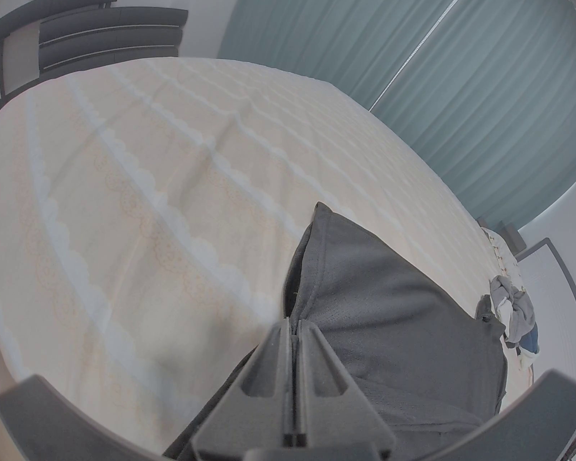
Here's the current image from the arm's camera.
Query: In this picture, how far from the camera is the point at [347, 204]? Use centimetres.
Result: Approx. 23.5 cm.
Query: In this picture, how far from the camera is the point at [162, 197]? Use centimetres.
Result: Approx. 12.6 cm.
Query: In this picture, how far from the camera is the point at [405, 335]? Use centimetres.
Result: Approx. 15.3 cm.
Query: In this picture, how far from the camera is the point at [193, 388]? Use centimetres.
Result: Approx. 7.5 cm.
